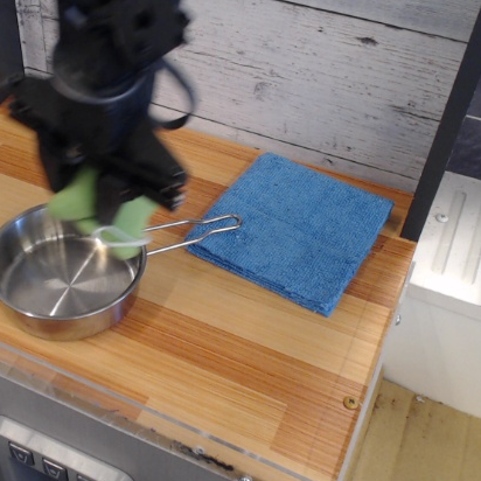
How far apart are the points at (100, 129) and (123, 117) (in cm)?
1.6
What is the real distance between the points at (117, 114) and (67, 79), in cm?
3.4
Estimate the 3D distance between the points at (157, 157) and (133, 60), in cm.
6.5
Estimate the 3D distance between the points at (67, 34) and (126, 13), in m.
0.041
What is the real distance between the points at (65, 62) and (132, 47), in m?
0.040
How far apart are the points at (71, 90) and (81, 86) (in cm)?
0.4
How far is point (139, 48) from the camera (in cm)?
28.5
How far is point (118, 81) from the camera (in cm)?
30.5
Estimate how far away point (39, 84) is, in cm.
35.8
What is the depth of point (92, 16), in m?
0.276
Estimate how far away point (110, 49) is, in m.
0.286
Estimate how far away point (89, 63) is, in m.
0.293
